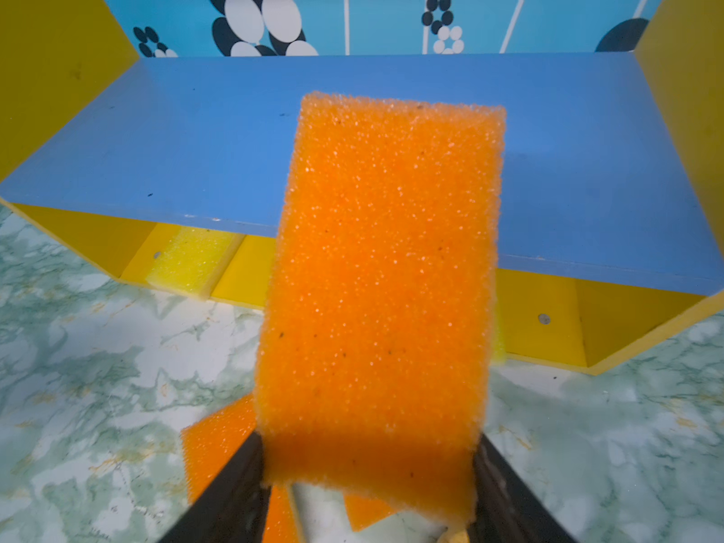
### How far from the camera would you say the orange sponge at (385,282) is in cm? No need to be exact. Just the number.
9

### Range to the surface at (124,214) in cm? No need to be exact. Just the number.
22

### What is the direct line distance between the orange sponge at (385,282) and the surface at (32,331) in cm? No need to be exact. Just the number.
45

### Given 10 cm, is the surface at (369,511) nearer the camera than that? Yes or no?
no

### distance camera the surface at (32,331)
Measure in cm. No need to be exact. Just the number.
33

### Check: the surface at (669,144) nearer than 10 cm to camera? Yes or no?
no

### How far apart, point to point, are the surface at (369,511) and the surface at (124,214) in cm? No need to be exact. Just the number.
27

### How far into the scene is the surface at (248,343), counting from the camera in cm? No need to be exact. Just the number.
30

